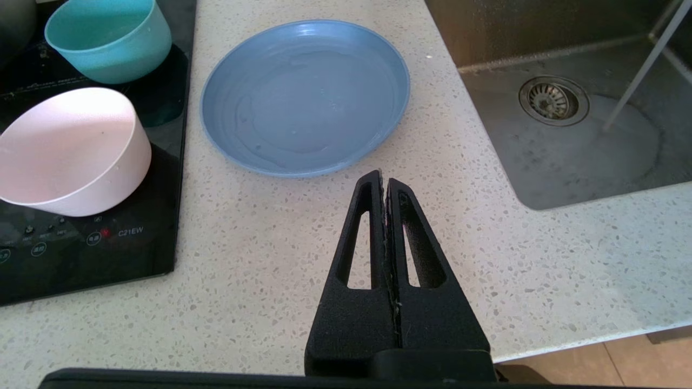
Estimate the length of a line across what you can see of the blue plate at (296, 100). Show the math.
Real size ≈ 19.7 cm
Opposite edges: (203, 123), (408, 74)
Size in the image = √((408 - 203)² + (123 - 74)²) = 211 px
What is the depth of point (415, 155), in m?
0.32
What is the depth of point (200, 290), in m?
0.27
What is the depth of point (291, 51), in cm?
38.9
